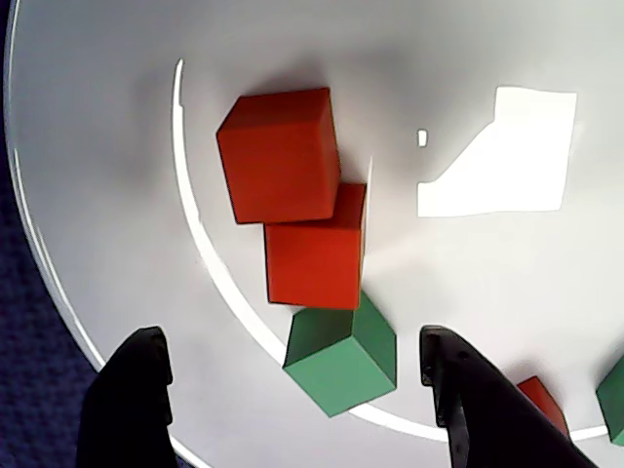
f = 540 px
d_depth(the surface at 367,304, the surface at 337,290) (centimeters) = 2.5
which nearer the surface at 236,236 vs the surface at 285,136 = surface at 285,136
the surface at 292,278 depth value (centimeters) = 11.4
camera-to-surface at 279,165 distance (centimeters) = 10.2
the surface at 257,173 camera distance (centimeters) = 10.3
measured distance the surface at 236,236 to the surface at 279,165 (centimeters) = 3.9
